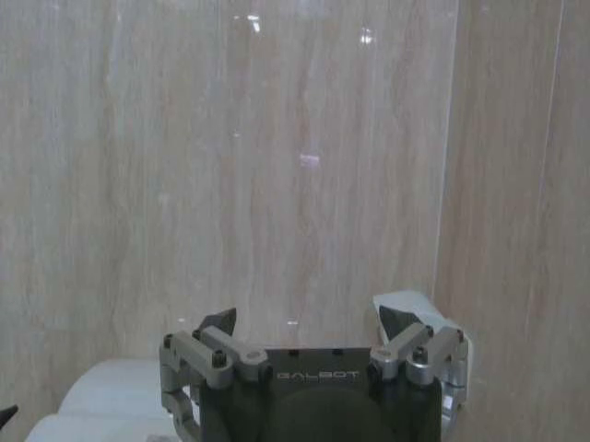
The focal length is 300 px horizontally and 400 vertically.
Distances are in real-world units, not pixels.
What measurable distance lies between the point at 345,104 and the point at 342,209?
161mm

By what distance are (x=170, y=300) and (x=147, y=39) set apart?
0.402 meters

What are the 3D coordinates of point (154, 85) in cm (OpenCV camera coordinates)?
(-28.8, -21.5, 59.5)

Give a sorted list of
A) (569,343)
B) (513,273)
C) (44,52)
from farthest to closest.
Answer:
(44,52)
(513,273)
(569,343)

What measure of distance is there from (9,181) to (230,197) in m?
0.453

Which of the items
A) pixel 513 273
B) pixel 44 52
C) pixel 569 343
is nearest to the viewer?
pixel 569 343

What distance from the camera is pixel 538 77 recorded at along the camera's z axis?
0.410 m

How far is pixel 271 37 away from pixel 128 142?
331mm

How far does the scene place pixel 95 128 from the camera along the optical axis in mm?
600

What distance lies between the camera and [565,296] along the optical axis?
1.157 feet

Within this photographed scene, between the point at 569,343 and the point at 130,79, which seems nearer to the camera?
the point at 569,343

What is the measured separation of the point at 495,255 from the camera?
0.475 meters

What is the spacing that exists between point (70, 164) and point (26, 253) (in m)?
0.172

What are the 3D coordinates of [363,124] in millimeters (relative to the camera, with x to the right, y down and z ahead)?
(135, -158, 611)

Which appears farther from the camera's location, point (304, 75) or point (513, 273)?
point (304, 75)

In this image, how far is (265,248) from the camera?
0.621m

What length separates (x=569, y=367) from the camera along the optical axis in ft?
1.128

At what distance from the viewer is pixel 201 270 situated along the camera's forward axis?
0.623m

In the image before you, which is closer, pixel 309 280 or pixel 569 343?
pixel 569 343

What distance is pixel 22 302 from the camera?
2.048ft

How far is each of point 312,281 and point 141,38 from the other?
506mm

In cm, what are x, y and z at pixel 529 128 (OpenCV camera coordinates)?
(33.1, -10.6, 42.1)

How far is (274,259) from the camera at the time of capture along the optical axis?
62.2cm
